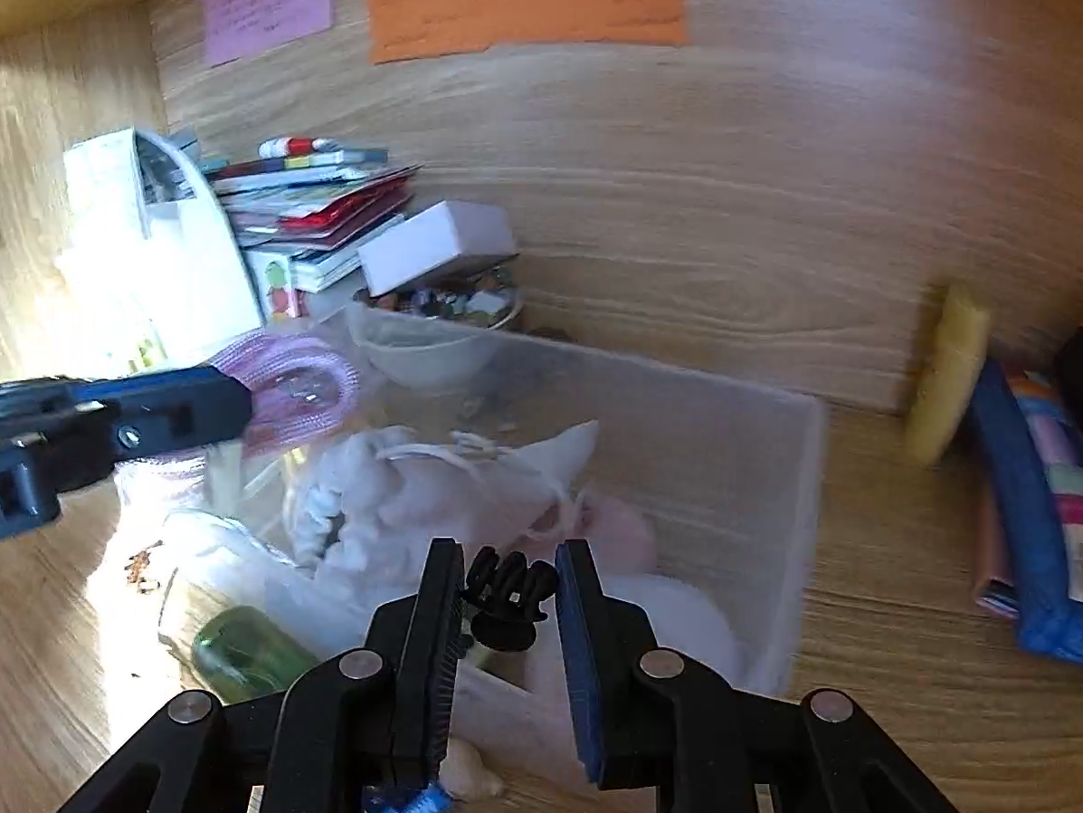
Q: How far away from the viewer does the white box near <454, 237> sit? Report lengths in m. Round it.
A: 0.29 metres
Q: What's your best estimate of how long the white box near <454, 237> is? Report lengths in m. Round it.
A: 0.09 metres
